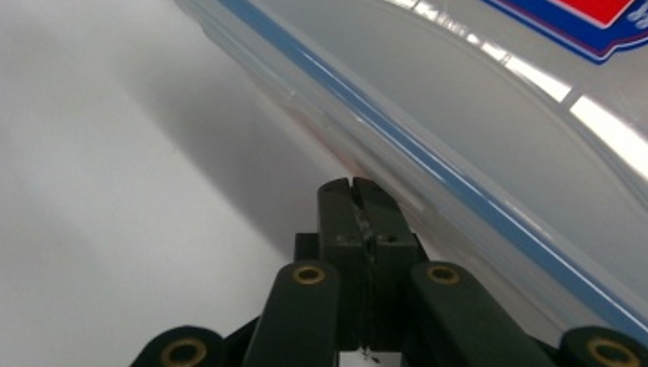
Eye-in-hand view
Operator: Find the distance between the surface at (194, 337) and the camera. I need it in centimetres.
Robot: 6 centimetres
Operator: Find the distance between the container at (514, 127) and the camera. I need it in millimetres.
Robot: 172 millimetres
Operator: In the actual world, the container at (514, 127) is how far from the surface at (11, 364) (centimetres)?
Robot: 20 centimetres
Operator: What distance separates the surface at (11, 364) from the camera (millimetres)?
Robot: 115 millimetres
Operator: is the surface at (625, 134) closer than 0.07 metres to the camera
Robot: no
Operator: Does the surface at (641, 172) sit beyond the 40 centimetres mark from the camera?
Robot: no
